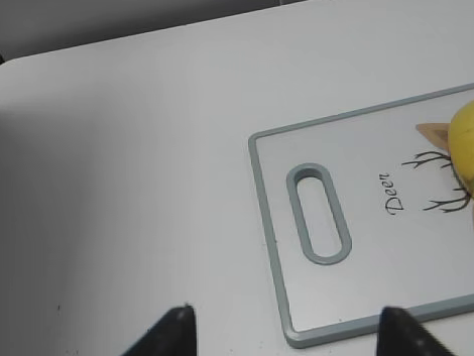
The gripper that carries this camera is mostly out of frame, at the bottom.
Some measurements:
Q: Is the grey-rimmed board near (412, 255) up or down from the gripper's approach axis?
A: down
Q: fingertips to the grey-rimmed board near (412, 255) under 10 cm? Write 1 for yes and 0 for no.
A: 0
